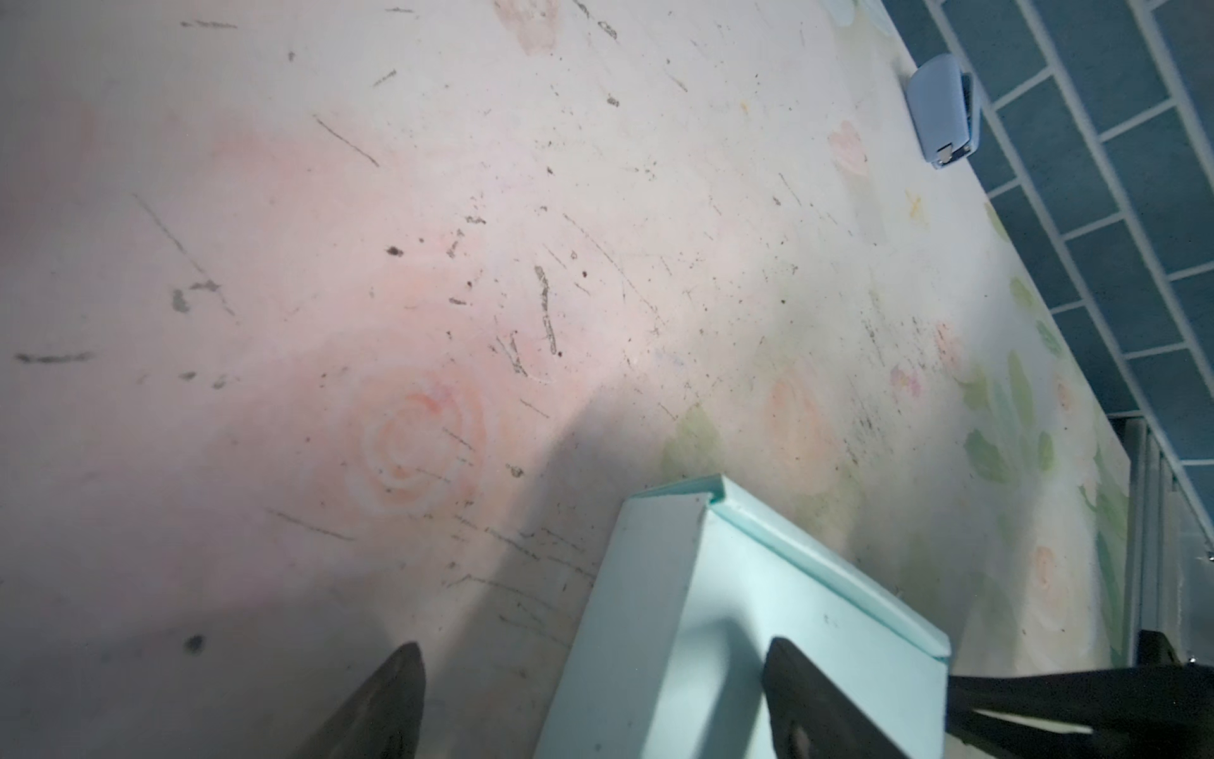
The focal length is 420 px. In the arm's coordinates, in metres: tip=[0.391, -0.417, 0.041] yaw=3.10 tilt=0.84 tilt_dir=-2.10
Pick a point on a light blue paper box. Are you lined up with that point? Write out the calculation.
Light blue paper box: at (714, 575)
Where the gripper would land if it went straight down: (539, 635)
Error right in the picture ≈ 0.025 m
Error up in the picture ≈ 0.016 m
Picture right, in the arm's axes = (cos(yaw), sin(yaw)) = (cos(3.10), sin(3.10)) = (-0.999, 0.042)
Picture up, in the arm's axes = (-sin(yaw), cos(yaw)) = (-0.042, -0.999)
Move = error right × picture right + error up × picture up = 0.025 × (-0.999, 0.042) + 0.016 × (-0.042, -0.999) = (-0.026, -0.015) m
Goal = tip + move = (0.391, -0.417) + (-0.026, -0.015) = (0.365, -0.432) m
Length of the move = √((-0.026)² + (-0.015)²) = 0.030 m
Lined up (within 0.02 m)? 0.030 ≥ 0.02, so no
